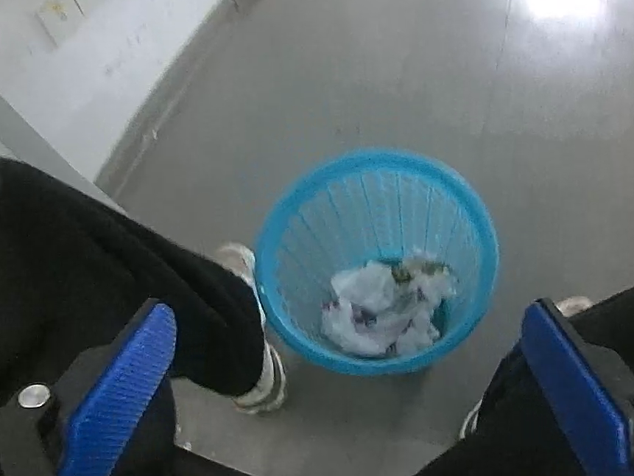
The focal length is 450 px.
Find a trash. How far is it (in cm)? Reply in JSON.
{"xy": [381, 312], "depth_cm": 62.9}
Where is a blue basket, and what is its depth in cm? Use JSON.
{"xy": [365, 205], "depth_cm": 62.1}
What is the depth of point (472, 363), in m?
0.626
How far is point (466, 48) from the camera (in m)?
0.962
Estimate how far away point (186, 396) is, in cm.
66.1
